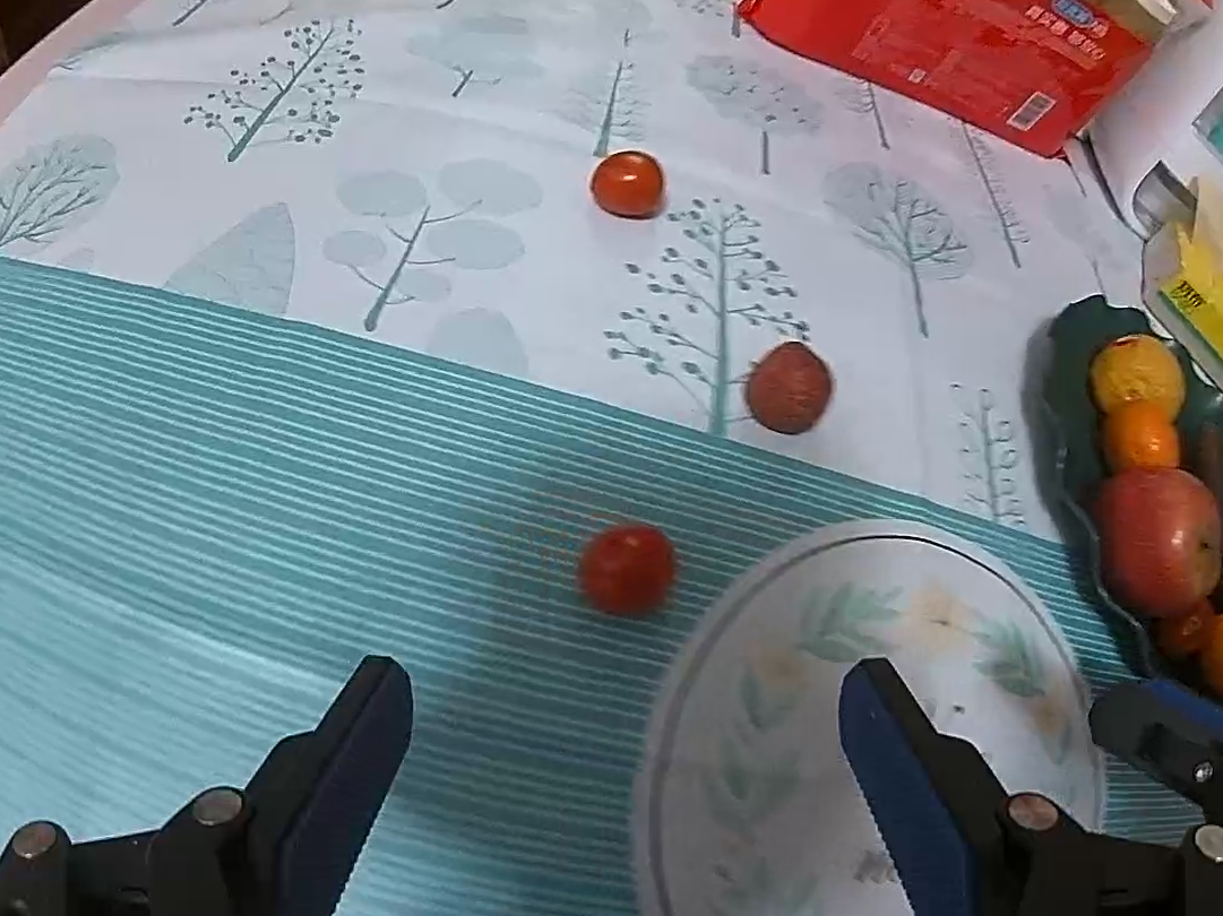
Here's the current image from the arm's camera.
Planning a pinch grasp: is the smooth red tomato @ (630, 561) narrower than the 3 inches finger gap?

yes

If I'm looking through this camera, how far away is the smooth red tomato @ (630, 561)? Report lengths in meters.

It's 0.193 meters away.

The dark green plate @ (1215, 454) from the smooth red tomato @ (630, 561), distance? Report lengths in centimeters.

It's about 34.2 centimeters.

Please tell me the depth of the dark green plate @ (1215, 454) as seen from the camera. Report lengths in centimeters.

Depth: 28.0 centimeters.

